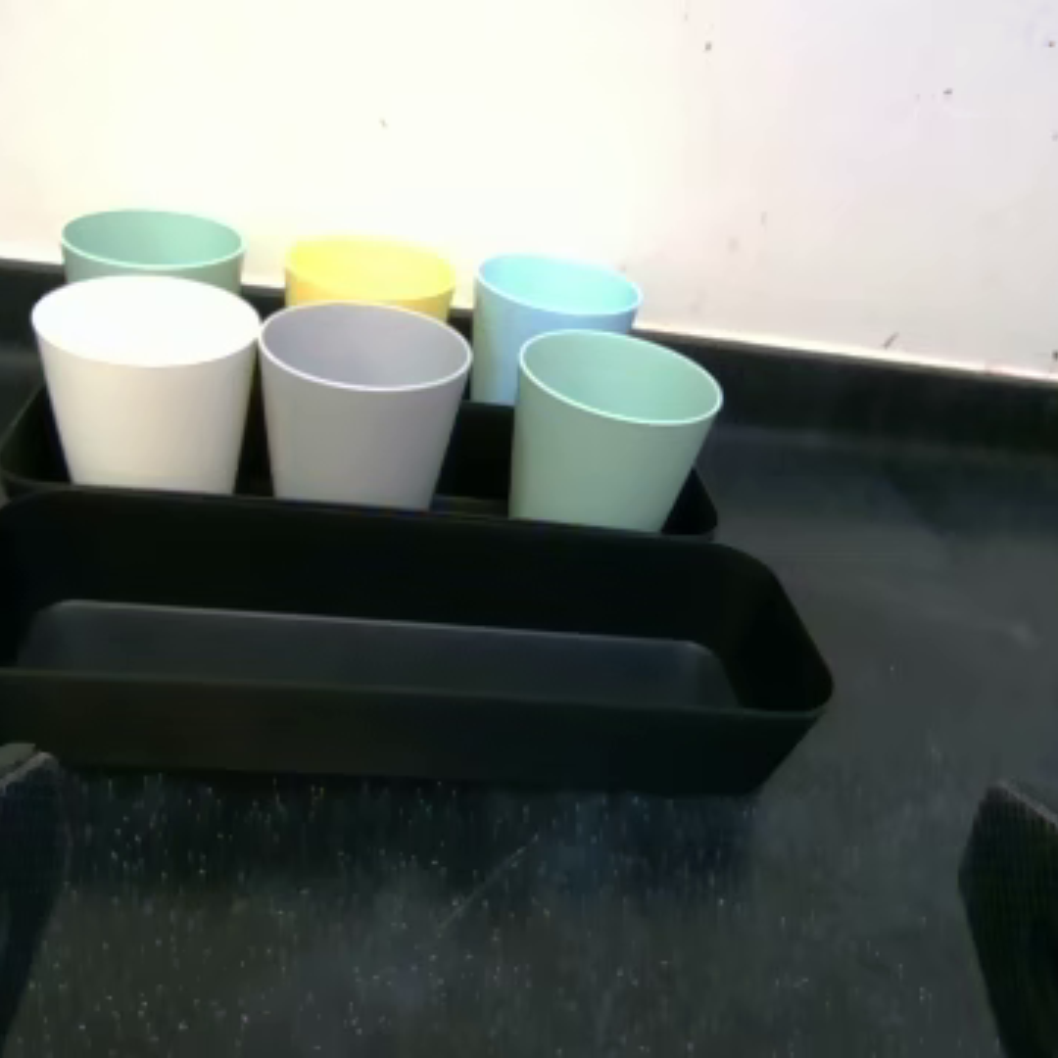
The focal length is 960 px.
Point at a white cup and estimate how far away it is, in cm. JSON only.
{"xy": [148, 336], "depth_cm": 36.6}
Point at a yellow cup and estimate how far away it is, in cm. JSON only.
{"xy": [345, 268], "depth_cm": 46.0}
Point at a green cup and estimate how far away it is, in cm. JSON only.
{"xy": [592, 468], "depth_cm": 35.6}
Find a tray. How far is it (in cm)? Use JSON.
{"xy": [213, 633], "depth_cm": 34.2}
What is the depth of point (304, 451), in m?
0.340
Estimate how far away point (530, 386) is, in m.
0.363
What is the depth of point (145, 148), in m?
0.462
